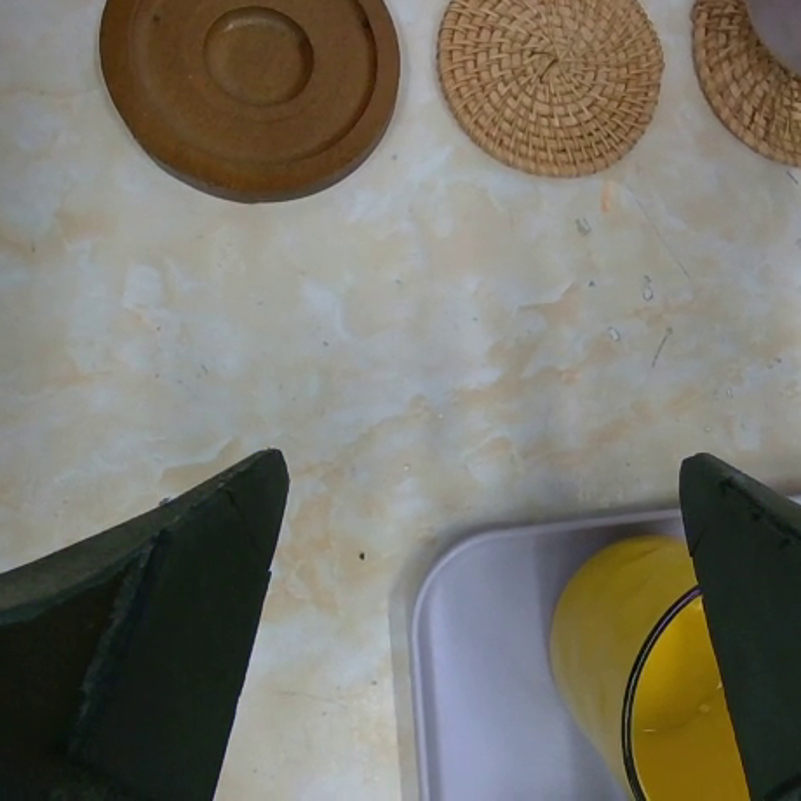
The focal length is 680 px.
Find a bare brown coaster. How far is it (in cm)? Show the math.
Pixel: (249, 74)
Endpoints: (107, 83), (397, 83)
Size in pixels = 397 - 107 = 290 px
Actual size ≈ 10.6 cm
Distance = focal length × actual size / size in pixels = 680 × 10.6 / 290 = 24.9 cm
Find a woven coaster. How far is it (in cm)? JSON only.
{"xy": [775, 119], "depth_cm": 30.3}
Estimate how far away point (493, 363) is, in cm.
27.4
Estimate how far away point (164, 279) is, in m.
0.251
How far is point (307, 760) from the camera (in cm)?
24.8
